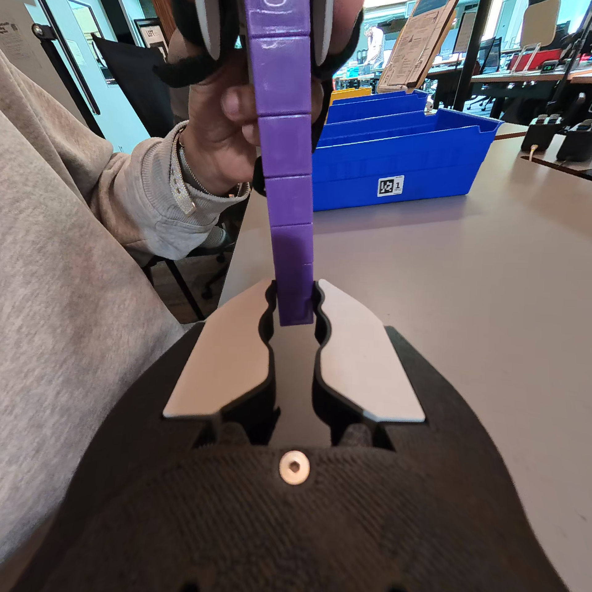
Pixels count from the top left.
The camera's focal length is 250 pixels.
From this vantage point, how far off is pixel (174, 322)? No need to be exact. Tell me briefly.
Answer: Roughly 29 cm from the viewpoint.
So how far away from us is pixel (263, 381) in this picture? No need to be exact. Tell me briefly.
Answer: Close to 7 cm.
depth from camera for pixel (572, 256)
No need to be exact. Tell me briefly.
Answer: 27 cm, roughly.
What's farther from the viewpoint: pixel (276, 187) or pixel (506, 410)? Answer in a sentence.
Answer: It's pixel (506, 410).
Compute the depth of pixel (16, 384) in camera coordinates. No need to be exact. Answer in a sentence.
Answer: I'd estimate 15 cm.
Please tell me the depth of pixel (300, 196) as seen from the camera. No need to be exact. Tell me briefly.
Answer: Maybe 11 cm.
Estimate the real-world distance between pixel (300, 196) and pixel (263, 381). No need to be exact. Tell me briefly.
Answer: ~8 cm
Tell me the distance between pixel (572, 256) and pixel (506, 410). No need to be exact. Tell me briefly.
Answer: Roughly 23 cm.
